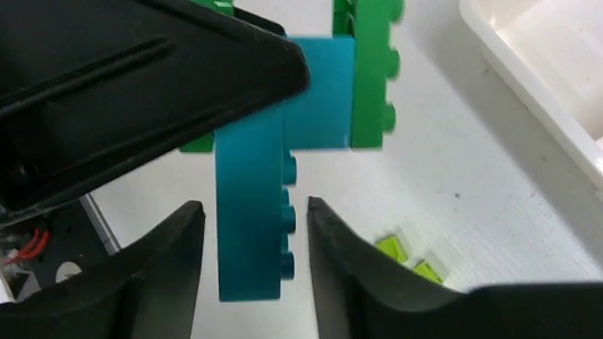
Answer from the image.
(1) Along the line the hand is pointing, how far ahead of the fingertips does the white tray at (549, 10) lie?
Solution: 5.2 inches
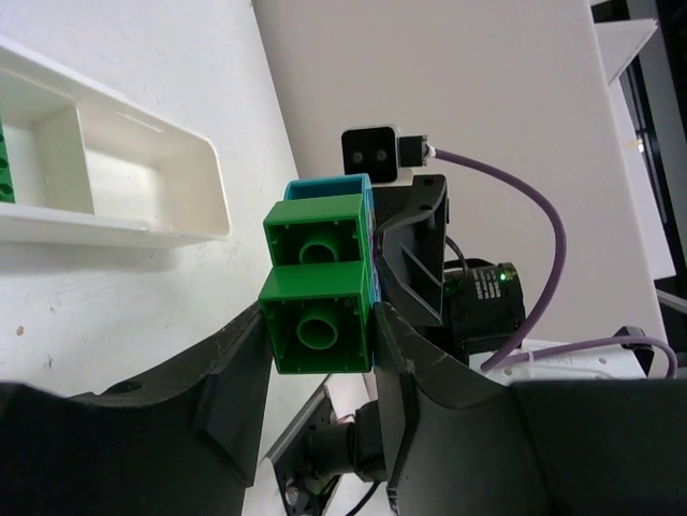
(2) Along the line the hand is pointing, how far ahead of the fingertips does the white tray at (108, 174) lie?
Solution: 7.4 inches
